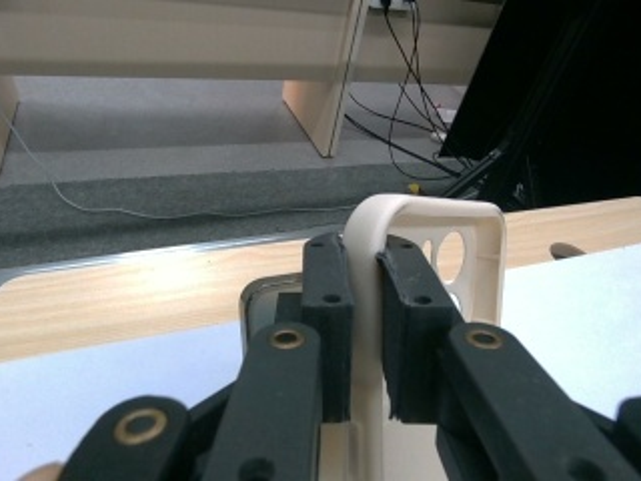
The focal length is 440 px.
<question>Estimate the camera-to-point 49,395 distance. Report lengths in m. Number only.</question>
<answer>0.26</answer>
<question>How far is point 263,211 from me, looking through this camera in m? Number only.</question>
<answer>1.52</answer>
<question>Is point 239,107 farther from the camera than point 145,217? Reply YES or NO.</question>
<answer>YES</answer>
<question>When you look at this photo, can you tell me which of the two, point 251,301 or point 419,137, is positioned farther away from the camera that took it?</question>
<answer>point 419,137</answer>
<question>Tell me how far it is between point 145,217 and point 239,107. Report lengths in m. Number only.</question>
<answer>0.89</answer>
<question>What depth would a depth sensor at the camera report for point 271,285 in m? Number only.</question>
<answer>0.16</answer>
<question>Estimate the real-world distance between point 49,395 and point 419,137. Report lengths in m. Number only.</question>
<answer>2.04</answer>
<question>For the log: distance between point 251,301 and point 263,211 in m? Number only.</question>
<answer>1.38</answer>
